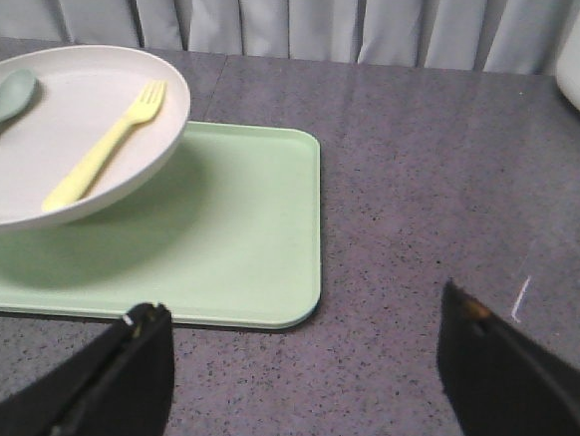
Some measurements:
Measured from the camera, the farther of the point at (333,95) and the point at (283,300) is the point at (333,95).
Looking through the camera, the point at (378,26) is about 668 millimetres away.
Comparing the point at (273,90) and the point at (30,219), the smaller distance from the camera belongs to the point at (30,219).
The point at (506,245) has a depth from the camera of 425 millimetres.
